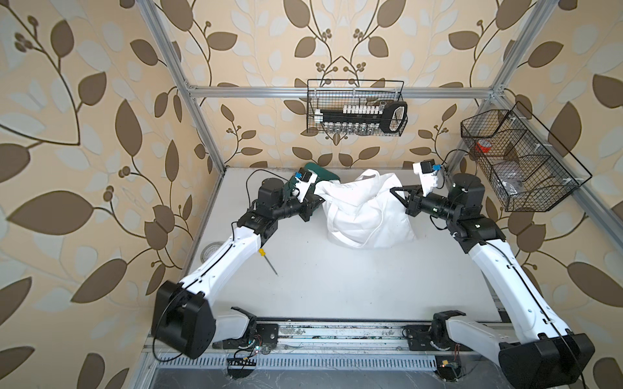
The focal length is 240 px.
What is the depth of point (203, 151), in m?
1.126
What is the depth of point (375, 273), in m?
0.899
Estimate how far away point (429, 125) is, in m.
1.071
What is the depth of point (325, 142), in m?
1.142
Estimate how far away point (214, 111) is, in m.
1.019
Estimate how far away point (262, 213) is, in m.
0.620
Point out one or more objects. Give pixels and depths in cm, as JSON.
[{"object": "black socket bit set", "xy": [391, 117], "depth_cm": 85.2}, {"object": "red small item in basket", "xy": [484, 145], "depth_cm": 89.1}]
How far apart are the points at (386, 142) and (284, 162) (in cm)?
52.0
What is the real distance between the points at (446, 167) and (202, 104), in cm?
120.7
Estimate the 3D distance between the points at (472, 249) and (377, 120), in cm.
52.9
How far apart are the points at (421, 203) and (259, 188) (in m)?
0.419
